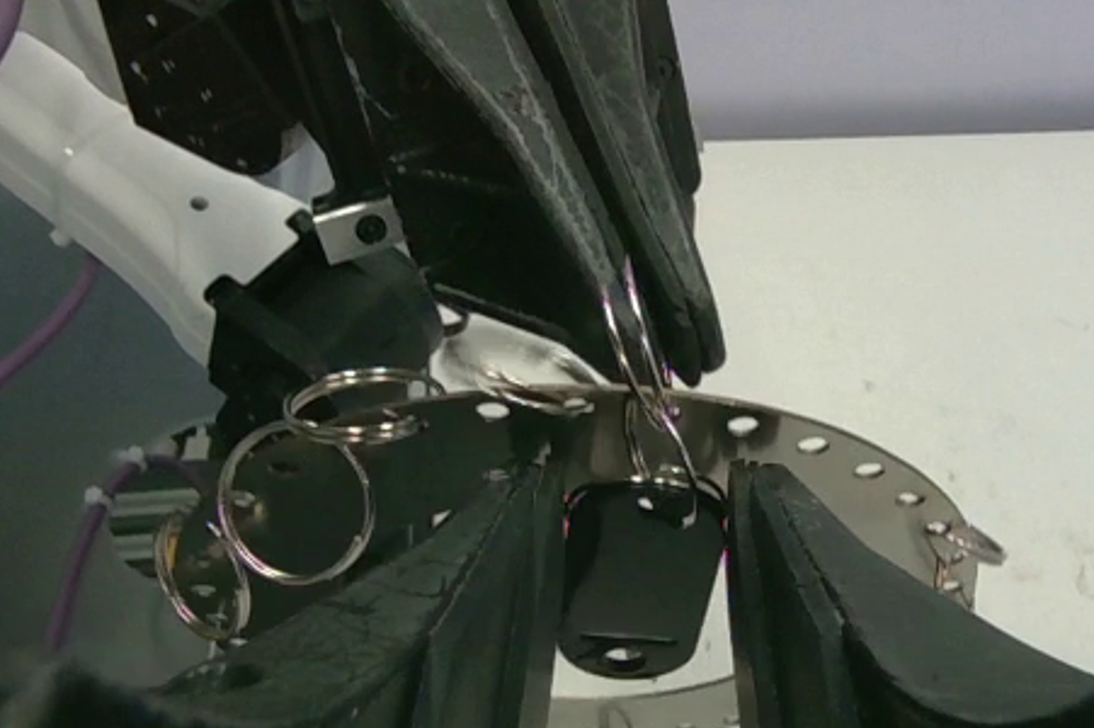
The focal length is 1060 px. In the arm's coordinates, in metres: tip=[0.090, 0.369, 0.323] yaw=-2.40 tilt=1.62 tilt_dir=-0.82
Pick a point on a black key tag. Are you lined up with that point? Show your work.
Black key tag: at (639, 549)
Where the gripper would land if lowered straight down: (643, 481)
Offset right in the image ~ 0.000 m
Offset up in the image ~ -0.007 m
Image right, in the arm's axes = (cos(yaw), sin(yaw)) = (cos(-2.40), sin(-2.40)) = (-0.737, -0.675)
Image up, in the arm's axes = (-sin(yaw), cos(yaw)) = (0.675, -0.737)
Move = offset right * image right + offset up * image up = 0.000 * (-0.737, -0.675) + (-0.007) * (0.675, -0.737) = (-0.005, 0.005) m
New position = tip + move = (0.090, 0.369) + (-0.005, 0.005) = (0.085, 0.374) m
Distance to move = sqrt((-0.005)**2 + 0.005**2) = 0.007 m
Lined up (within 0.02 m)? 0.007 < 0.02, so yes
